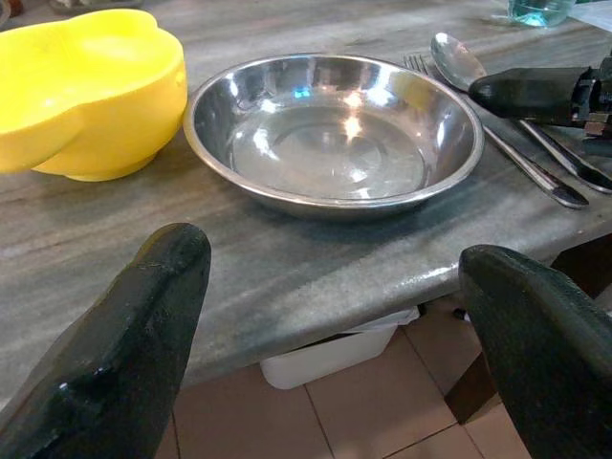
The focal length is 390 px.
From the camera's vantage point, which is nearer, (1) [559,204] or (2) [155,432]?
(2) [155,432]

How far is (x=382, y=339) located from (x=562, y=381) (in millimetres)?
805

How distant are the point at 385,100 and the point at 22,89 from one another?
0.211 meters

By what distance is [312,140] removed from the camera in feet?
0.792

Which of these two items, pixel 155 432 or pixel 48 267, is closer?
pixel 155 432

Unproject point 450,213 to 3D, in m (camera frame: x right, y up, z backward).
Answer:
(0.076, 0.010, -0.206)

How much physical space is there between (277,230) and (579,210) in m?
0.168

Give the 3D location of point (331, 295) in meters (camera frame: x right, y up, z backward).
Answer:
(0.010, -0.028, -0.167)

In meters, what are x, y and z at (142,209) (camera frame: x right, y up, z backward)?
(-0.085, 0.011, -0.197)

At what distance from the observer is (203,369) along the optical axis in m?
0.147

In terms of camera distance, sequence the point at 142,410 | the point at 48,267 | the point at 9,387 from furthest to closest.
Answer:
1. the point at 48,267
2. the point at 9,387
3. the point at 142,410

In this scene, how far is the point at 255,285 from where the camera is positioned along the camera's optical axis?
16.9 cm

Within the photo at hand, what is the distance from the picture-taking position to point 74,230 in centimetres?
18.6

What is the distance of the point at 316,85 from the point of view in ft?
0.858

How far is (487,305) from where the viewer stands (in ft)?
0.284

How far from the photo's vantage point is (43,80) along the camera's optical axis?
21.6cm

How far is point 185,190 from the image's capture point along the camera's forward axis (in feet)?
0.682

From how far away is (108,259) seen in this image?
17.5 cm

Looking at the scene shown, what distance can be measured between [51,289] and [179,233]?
111mm

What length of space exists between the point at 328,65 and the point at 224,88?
74 millimetres

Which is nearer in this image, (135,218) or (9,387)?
(9,387)

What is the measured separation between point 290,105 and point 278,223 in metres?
0.101

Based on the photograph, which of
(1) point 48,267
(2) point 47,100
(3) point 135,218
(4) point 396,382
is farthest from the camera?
(4) point 396,382
